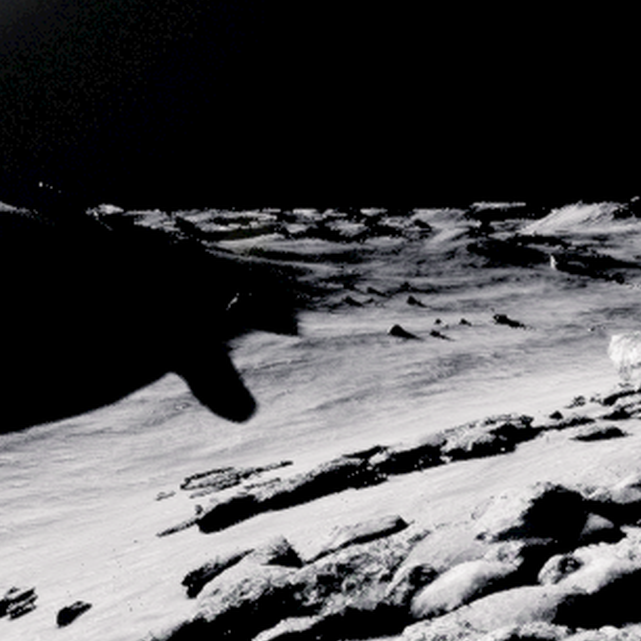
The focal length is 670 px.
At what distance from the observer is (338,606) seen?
22.0 feet

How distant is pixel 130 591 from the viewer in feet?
35.7

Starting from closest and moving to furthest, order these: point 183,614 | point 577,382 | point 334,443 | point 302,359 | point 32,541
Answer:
point 183,614
point 32,541
point 334,443
point 577,382
point 302,359

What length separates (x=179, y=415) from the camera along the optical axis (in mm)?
46936

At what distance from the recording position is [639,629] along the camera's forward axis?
4690mm

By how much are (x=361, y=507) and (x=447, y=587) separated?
605 centimetres

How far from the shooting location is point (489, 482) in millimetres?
10774

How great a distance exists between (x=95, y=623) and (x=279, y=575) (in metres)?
3.82

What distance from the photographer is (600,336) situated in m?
64.1

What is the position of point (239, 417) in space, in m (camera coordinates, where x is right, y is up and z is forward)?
(-5.23, -6.64, 44.13)

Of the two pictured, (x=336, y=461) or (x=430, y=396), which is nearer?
(x=336, y=461)

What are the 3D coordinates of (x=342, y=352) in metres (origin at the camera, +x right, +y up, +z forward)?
(2.08, -3.21, 59.96)

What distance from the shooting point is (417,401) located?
134 feet

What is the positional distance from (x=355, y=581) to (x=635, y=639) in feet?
11.7

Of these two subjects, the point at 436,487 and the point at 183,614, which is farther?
the point at 436,487

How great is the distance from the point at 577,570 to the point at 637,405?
12039 mm

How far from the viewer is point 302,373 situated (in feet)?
177

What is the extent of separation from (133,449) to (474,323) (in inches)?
1950

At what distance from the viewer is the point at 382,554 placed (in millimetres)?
7060

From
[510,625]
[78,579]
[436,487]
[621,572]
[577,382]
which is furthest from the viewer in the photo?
[577,382]

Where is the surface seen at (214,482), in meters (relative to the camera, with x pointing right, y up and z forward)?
(-4.18, -6.63, 26.70)

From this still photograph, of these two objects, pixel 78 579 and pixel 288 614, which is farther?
pixel 78 579

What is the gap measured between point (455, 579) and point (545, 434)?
9.14 meters
